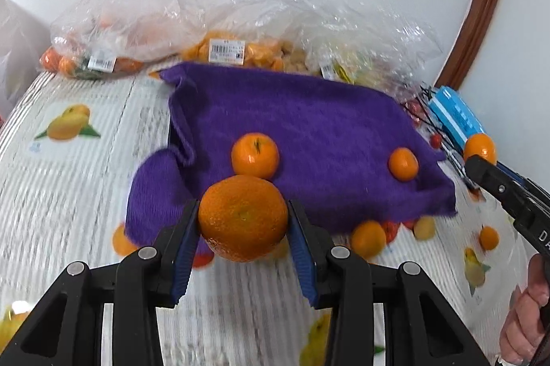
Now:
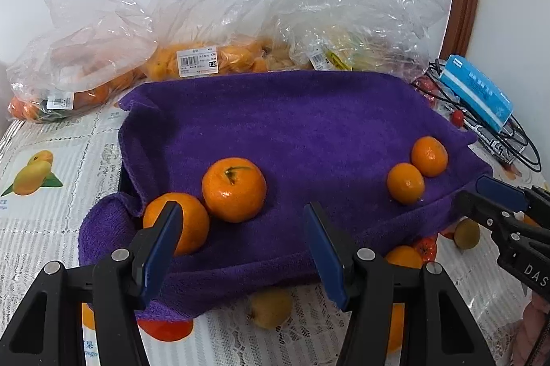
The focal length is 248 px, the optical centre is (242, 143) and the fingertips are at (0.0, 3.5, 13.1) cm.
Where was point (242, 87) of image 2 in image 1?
[263, 81]
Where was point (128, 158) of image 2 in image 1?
[176, 121]
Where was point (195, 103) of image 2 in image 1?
[224, 87]
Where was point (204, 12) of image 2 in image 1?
[243, 12]
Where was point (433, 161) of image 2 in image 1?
[405, 168]
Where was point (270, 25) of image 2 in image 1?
[293, 31]
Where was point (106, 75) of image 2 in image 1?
[157, 49]
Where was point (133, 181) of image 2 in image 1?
[182, 138]
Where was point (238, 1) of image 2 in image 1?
[273, 9]
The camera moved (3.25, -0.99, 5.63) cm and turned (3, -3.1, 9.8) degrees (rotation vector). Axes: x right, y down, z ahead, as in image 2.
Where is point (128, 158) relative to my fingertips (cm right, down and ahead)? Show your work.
Same point in image 1: (176, 121)
Lens distortion: too large to triangulate
Depth by eye ≈ 16.4 cm
Right of the camera ≈ -8.2 cm
Down from the camera ≈ 1.1 cm
Offset = (right, down, depth) − fingertips = (-8.2, 1.1, 16.4) − (0.0, 3.5, 13.1) = (-8.2, -2.4, 3.3) cm
Is that point where the fingertips would close? no
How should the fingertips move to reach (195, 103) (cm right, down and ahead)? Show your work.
Same point in image 1: (224, 87)
Lens distortion: small
With the camera's turn undone = (224, 87) rotated by (-3, 3.1, -9.8) degrees = (229, 103)
Disparity in x = 229 − 195 = 34 px
Pixels from centre = 229 − 242 = -13 px
Depth = (focal length × move right − pixels from centre × move ahead) / disparity = (248 × 3.25 − (-13) × 5.63) / 34 = (806 − (-73.19)) / 34 = 879.19 / 34 = 25.9 cm
Right of the camera ≈ -5.0 cm
Down from the camera ≈ -4.3 cm
Offset = (right, down, depth) − fingertips = (-5.0, -4.3, 25.9) − (0.0, 3.5, 13.1) = (-5.0, -7.8, 12.8) cm
Is that point where the fingertips would close? no
